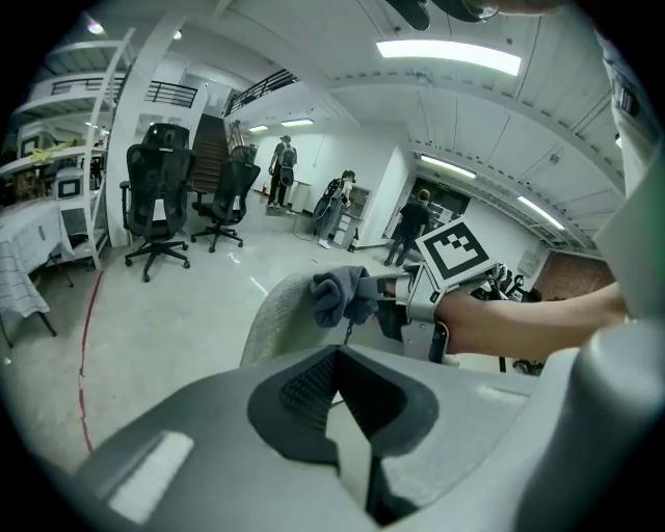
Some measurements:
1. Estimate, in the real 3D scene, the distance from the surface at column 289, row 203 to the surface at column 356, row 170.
The actual distance between the surface at column 289, row 203 and the surface at column 356, row 170 is close to 205 centimetres.
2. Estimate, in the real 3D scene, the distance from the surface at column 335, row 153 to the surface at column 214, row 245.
The actual distance between the surface at column 335, row 153 and the surface at column 214, row 245 is close to 323 centimetres.
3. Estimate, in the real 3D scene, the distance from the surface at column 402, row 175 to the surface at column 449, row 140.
The actual distance between the surface at column 402, row 175 and the surface at column 449, row 140 is close to 134 centimetres.
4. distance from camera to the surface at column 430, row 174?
From the lens, the surface at column 430, row 174 is about 359 centimetres away.
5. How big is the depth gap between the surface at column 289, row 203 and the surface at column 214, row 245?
From the viewpoint, the surface at column 289, row 203 is farther than the surface at column 214, row 245 by approximately 258 centimetres.
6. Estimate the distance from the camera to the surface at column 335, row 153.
The camera sees the surface at column 335, row 153 at a depth of 314 centimetres.
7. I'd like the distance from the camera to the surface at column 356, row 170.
The surface at column 356, row 170 has a depth from the camera of 294 centimetres.
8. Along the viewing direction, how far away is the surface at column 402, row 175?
The depth at the surface at column 402, row 175 is 329 centimetres.
